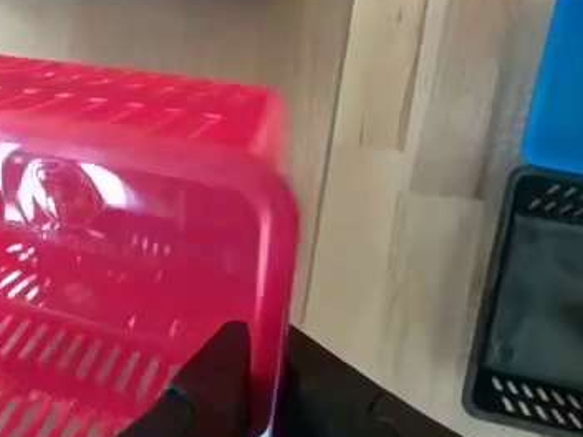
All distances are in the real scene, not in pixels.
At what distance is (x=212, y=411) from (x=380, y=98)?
27.3cm

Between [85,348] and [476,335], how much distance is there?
207 millimetres

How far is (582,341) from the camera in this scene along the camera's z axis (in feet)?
0.957

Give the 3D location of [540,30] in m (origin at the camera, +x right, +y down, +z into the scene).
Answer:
(0.129, -0.098, 0.308)

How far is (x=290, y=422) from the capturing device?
0.084 metres

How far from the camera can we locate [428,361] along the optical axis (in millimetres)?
301

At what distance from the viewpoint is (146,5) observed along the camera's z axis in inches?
7.06

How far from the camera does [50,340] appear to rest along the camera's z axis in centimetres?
16.5

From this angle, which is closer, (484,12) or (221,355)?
(221,355)

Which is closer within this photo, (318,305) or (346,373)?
(346,373)

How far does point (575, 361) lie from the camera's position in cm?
29.1

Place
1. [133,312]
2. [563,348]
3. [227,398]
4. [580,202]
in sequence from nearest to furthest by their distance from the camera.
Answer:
[227,398] < [133,312] < [580,202] < [563,348]

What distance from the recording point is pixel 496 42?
0.310m

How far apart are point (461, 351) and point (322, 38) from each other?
0.198 metres

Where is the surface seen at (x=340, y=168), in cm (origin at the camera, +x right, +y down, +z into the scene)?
(2.6, -2.8, 31.6)

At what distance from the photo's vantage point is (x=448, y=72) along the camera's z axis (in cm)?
31.2

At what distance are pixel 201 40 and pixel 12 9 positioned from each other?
0.244 ft
